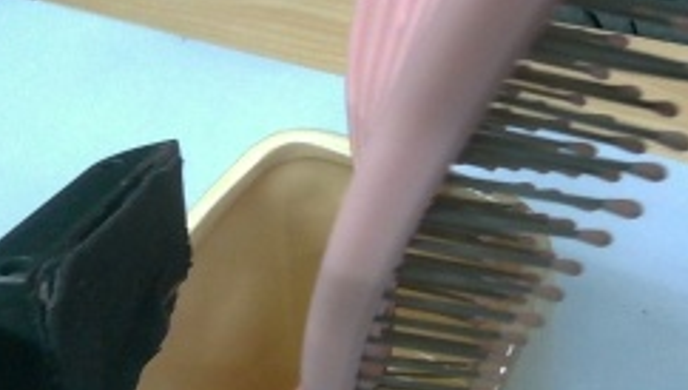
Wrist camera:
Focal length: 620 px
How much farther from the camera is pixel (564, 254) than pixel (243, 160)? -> I'd say 8.2 centimetres.
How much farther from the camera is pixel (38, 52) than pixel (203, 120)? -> I'd say 7.7 centimetres.
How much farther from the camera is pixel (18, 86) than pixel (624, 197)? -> I'd say 15.4 centimetres.
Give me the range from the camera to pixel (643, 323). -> The camera is 21.8 centimetres from pixel (643, 323).
